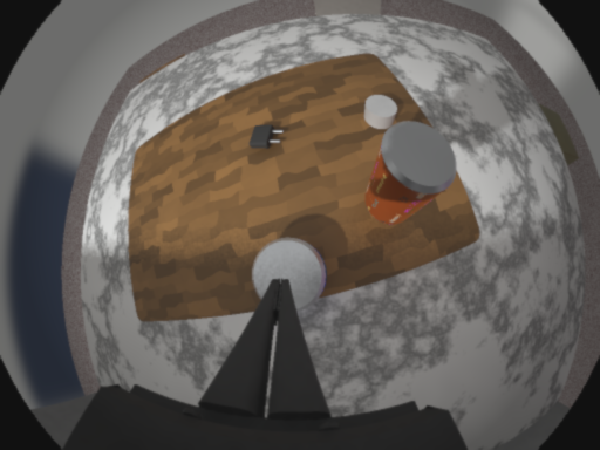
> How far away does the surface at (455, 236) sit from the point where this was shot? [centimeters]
21.8
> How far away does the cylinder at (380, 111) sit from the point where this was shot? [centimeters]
24.1
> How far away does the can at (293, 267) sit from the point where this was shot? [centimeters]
21.6
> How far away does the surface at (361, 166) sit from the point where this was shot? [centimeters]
26.0
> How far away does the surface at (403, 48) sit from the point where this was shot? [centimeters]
29.7
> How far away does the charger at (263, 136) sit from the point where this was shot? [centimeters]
28.1
